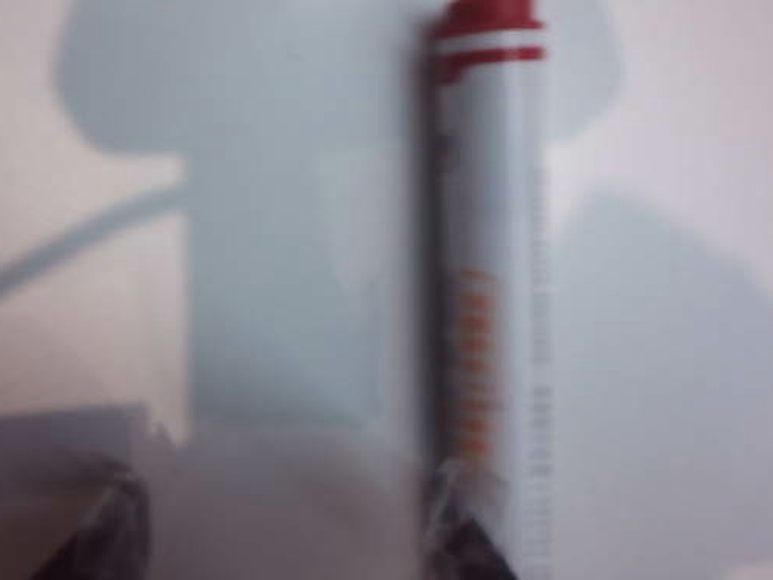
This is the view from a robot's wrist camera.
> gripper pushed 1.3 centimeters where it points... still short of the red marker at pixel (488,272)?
yes
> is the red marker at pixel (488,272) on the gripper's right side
yes
